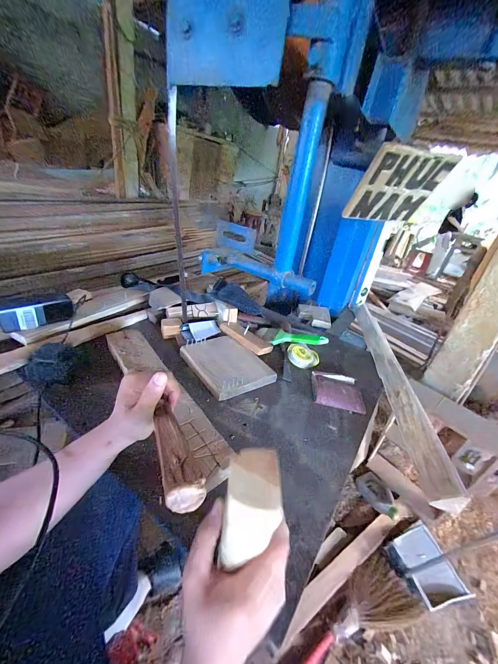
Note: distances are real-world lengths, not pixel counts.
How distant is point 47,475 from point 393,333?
8.451 feet

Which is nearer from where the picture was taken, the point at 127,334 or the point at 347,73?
the point at 347,73

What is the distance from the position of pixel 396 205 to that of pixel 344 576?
1160 millimetres

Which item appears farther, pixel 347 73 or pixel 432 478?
pixel 432 478

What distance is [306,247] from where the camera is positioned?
3.112 ft

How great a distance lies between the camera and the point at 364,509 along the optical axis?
1.127 metres

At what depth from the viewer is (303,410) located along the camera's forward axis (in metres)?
0.534

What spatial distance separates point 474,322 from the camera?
37.80 inches

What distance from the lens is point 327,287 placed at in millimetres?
969

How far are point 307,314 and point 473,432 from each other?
66.5cm

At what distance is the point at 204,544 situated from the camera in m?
0.248

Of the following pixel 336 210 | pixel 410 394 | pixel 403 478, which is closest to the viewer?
pixel 410 394

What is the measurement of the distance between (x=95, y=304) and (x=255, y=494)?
0.696 metres

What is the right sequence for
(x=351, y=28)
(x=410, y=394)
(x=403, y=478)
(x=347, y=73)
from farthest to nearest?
(x=403, y=478) → (x=410, y=394) → (x=347, y=73) → (x=351, y=28)

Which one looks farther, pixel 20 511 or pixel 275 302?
pixel 275 302

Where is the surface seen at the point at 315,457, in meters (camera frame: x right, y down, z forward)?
(0.110, 0.207, 0.443)

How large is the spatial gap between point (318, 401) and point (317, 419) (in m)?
0.047

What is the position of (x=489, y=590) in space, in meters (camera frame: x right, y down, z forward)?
(0.880, 0.944, 0.979)

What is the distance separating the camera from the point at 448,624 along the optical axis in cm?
88.6

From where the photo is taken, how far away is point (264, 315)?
80.3 cm

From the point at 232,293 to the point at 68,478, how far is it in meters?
0.522

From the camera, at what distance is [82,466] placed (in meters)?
0.345

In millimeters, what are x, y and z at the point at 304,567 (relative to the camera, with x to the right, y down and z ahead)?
(66, 279, 318)
